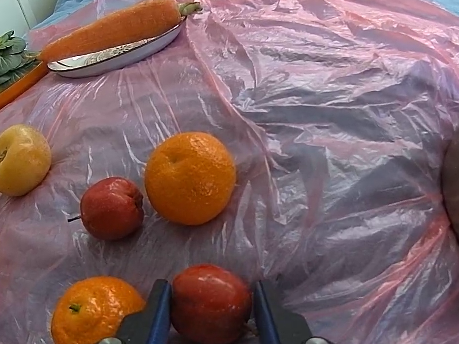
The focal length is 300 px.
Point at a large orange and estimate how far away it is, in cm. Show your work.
Position in the image: (190, 171)
Edges: (176, 222), (202, 133)
Span in pixels = √((202 - 176)² + (222 - 133)²) = 93 px
Actual span ≈ 4.3 cm
Distance = focal length × actual span / span in pixels = 300 × 4.3 / 93 = 13.9 cm
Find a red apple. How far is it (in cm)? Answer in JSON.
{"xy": [211, 302], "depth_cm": 10.4}
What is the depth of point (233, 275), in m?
0.11
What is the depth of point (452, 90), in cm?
15.2
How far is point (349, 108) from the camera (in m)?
0.16
